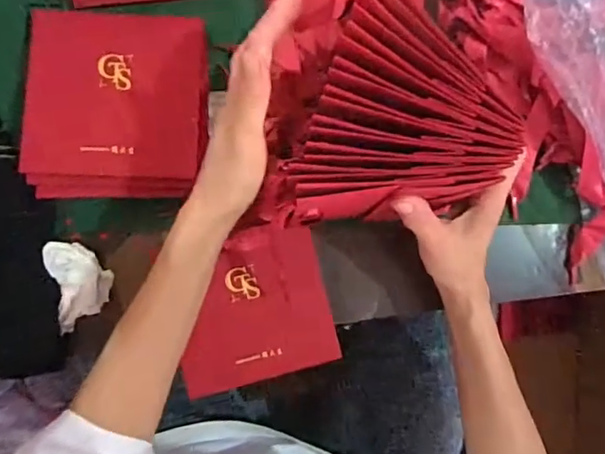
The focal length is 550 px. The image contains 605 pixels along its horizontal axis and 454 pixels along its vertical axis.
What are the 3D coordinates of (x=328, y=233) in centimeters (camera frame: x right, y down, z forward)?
(2.4, 0.6, 49.3)

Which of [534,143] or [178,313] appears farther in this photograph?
[534,143]

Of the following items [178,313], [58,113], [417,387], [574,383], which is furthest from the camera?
[574,383]

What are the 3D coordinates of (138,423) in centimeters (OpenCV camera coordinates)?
(-11.9, 14.3, 39.7)

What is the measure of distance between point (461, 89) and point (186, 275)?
0.736 ft

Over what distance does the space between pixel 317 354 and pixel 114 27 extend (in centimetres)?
33.0

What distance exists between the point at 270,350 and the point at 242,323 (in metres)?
0.035

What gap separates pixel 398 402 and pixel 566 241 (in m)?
0.229

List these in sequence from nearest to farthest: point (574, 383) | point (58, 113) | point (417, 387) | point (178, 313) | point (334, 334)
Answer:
point (178, 313) → point (58, 113) → point (334, 334) → point (417, 387) → point (574, 383)

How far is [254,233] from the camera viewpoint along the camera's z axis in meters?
0.477

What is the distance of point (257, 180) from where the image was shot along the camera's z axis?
1.160ft

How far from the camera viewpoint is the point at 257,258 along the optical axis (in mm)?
479

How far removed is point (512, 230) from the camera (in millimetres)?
512

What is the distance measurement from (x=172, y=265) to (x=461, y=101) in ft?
0.730

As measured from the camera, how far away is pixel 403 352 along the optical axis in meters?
0.552

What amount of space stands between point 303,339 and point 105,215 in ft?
0.671

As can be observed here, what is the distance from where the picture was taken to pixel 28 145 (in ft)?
1.435

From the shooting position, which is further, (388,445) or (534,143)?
(388,445)

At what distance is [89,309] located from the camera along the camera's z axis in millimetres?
465

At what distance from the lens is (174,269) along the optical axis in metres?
0.374

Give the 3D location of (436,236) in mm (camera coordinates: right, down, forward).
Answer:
(99, 7, 399)

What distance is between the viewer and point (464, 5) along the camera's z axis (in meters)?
0.474

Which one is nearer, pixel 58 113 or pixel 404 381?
pixel 58 113
